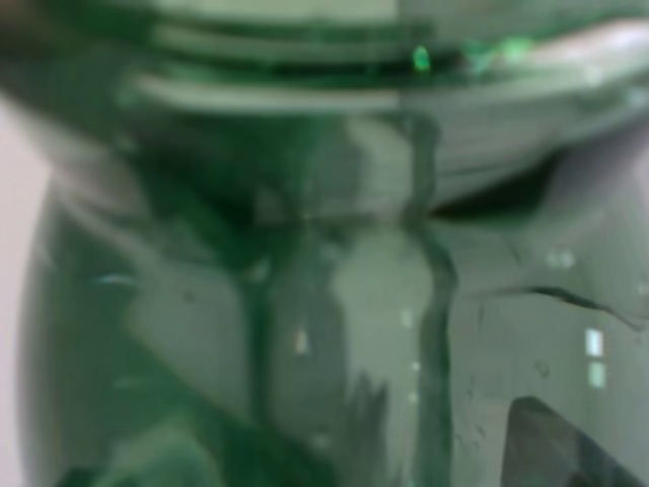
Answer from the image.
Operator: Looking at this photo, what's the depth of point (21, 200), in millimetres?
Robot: Its depth is about 193 mm.
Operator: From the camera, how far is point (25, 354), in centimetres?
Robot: About 19.0 cm.
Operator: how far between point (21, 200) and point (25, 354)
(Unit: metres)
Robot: Estimated: 0.048 m.
